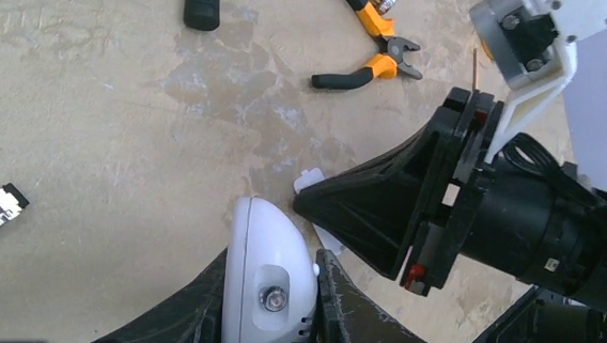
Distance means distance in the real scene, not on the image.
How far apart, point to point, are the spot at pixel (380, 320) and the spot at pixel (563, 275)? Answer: About 161 mm
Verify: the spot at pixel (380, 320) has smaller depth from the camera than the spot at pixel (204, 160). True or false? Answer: True
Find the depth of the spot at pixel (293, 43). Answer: About 327 mm
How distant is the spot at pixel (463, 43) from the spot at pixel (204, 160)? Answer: About 341 mm
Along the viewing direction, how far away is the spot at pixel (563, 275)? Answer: About 208 mm
